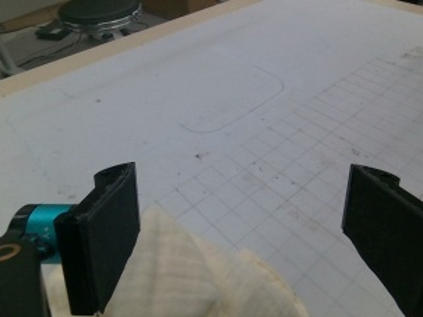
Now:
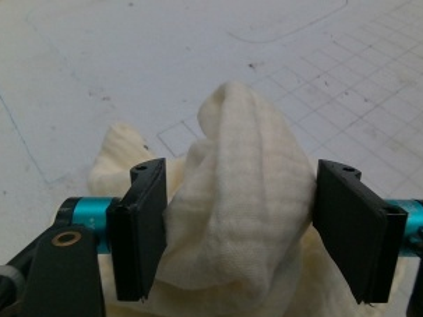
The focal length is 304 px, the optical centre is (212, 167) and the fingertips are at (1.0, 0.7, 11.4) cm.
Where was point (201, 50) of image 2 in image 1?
[156, 143]
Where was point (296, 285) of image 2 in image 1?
out of view
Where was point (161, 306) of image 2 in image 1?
out of view
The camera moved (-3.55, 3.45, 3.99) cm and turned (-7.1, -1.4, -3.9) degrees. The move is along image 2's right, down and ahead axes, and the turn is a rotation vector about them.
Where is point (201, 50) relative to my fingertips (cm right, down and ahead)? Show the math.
In image 1: (156, 143)
Lens distortion: small
Without the rotation = (156, 143) rotated by (7.1, 1.4, 3.9) degrees = (166, 101)
Disparity in y = 101 − 50 = 51 px
Pixels from centre = 101 − 167 = -66 px
Depth = (focal length × move down − pixels from centre × move ahead) ÷ disparity = (304 × 3.45 − (-66) × 3.99) ÷ 51 = (1048.8 − (-263.34)) ÷ 51 = 1312.14 ÷ 51 = 25.7 cm
Right of the camera = (x − centre x) × depth ÷ focal length = (201 − 212) × 25.7 ÷ 304 = -0.9 cm
Down from the camera = (y − centre y) × depth ÷ focal length = (50 − 167) × 25.7 ÷ 304 = -9.9 cm
Offset = (right, down, depth) − fingertips = (-0.9, -9.9, 25.7) − (1.0, 0.7, 11.4) = (-1.9, -10.6, 14.3) cm
Would the fingertips close on that exact spot? no
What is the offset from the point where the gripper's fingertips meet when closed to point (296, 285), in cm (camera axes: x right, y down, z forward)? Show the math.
In image 1: out of view, so can't triangulate
Depth ≈ 11.1 cm
Right of the camera = (x − centre x) × depth ÷ focal length = (296 − 212) × 11.1 ÷ 304 = 3.1 cm
Down from the camera = (y − centre y) × depth ÷ focal length = (285 − 167) × 11.1 ÷ 304 = 4.3 cm
Offset = (right, down, depth) − fingertips = (3.1, 4.3, 11.1) − (1.0, 0.7, 11.4) = (2.1, 3.6, -0.3) cm
Would the fingertips close on that exact spot? no
